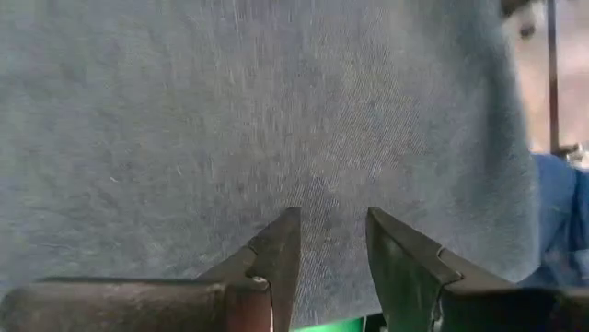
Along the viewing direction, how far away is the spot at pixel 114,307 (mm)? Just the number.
36

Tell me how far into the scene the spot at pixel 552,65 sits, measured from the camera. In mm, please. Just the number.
2225

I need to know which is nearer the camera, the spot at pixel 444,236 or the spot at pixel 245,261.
spot at pixel 245,261

